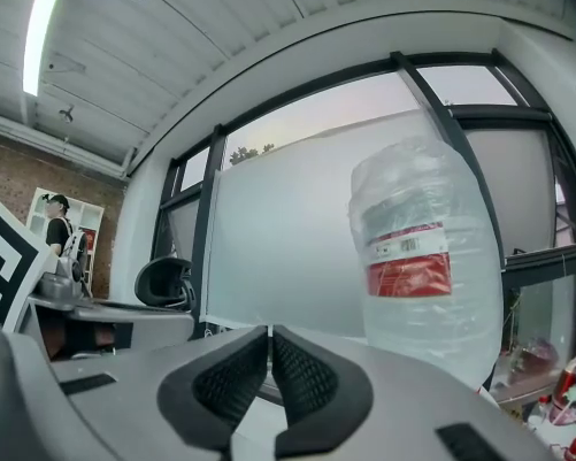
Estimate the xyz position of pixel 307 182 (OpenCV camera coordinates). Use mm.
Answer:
(122, -296, 1051)

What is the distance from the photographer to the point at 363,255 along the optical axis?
1.123ft

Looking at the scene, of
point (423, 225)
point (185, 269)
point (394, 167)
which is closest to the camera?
point (423, 225)

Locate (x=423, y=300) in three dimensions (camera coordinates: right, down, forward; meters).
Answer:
(0.191, 0.094, 0.201)

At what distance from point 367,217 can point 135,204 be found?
2.465 metres

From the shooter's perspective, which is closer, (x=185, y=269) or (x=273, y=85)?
(x=185, y=269)

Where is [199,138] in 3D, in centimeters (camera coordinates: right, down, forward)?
(-102.5, -111.0, 177.1)

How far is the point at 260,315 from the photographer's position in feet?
3.201

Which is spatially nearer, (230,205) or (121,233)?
(230,205)

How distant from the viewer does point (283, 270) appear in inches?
38.73

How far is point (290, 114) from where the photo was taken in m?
1.304

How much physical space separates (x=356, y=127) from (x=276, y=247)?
0.911 meters

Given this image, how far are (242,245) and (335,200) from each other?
674 millimetres

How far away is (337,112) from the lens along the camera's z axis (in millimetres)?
1101

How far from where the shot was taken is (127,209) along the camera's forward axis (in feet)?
5.978

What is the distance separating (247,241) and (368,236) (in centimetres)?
93.4

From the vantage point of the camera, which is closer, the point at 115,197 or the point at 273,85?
the point at 273,85

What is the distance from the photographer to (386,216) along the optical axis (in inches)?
10.76

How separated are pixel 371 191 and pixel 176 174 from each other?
2.470 m

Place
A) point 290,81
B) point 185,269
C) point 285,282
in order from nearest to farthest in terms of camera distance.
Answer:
point 185,269 < point 285,282 < point 290,81

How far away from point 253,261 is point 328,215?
0.545m

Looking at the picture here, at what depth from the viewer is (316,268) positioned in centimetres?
90.0

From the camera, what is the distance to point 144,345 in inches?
3.53
